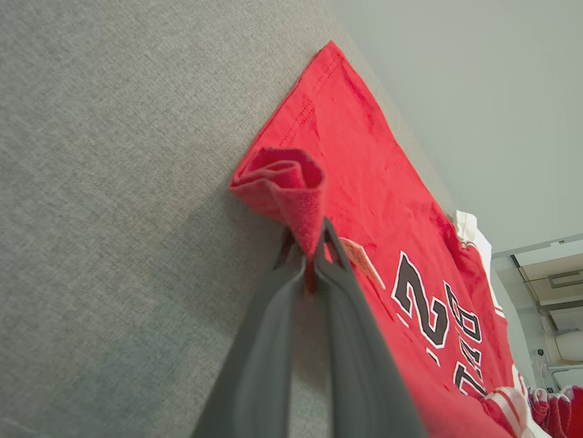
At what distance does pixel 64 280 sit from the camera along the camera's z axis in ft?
0.335

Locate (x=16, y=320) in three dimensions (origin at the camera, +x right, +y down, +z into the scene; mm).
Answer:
(-88, 32, 94)

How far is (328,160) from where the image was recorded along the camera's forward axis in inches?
8.00

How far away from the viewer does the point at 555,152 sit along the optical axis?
644 mm

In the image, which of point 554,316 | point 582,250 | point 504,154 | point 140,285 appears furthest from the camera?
point 554,316

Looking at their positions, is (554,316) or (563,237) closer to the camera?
(563,237)

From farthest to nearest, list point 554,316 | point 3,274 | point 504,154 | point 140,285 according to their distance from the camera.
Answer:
1. point 554,316
2. point 504,154
3. point 140,285
4. point 3,274

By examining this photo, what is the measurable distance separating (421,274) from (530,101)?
602mm

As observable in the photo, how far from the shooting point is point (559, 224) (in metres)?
0.750

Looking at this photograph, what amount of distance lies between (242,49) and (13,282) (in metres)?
0.156

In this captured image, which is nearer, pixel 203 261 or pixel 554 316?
pixel 203 261

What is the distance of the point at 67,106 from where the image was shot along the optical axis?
10.6cm

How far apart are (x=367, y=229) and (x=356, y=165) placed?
4.9 centimetres

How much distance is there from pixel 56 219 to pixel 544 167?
89.3 centimetres

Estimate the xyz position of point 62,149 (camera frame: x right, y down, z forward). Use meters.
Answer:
(-0.081, -0.025, 0.104)

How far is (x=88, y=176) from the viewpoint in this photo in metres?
0.109

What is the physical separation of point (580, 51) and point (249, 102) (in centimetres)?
71.3

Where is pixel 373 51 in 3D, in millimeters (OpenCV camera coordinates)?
(177, -359, 621)

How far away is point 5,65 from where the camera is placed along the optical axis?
0.095m

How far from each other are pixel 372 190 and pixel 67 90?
7.58 inches

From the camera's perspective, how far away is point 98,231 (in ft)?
0.358

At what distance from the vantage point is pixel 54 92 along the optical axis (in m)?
0.104

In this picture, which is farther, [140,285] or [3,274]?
[140,285]
